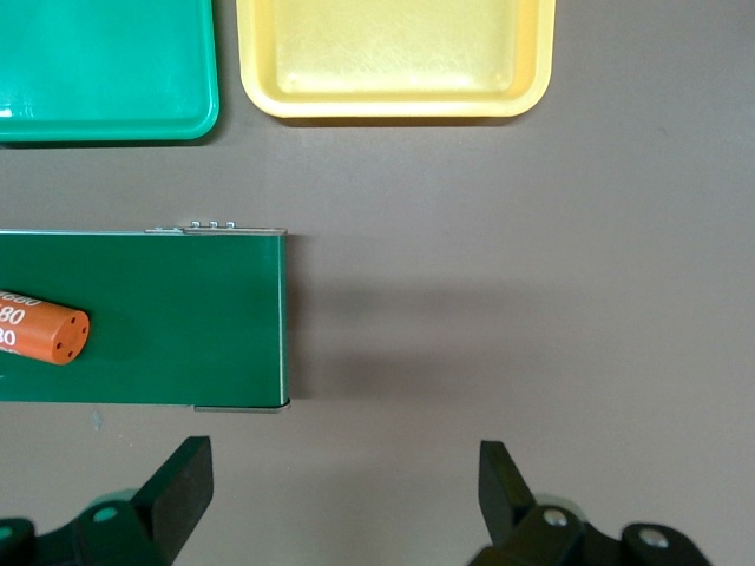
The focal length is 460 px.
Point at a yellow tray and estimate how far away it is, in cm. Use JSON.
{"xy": [396, 60], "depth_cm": 40.8}
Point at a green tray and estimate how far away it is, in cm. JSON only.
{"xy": [107, 72], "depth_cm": 41.1}
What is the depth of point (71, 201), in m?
0.434
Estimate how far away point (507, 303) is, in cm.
45.0
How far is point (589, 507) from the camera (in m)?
0.492
